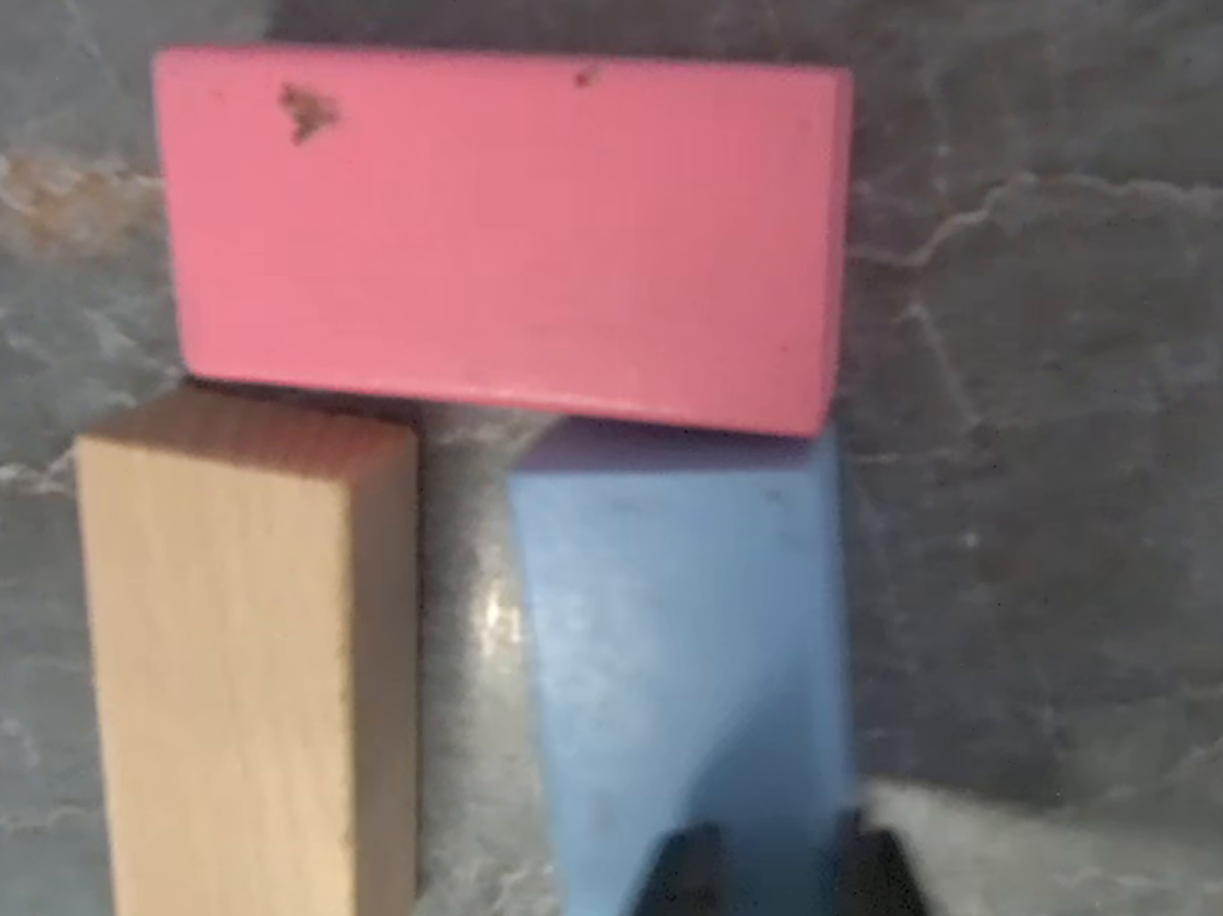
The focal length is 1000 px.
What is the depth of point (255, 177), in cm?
8.8
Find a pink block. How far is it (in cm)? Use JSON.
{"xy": [528, 232], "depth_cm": 8.5}
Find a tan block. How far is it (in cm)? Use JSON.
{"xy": [244, 502], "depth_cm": 9.7}
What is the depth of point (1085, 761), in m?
0.104
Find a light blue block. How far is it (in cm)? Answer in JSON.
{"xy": [686, 612], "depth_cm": 8.6}
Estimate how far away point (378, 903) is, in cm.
11.2
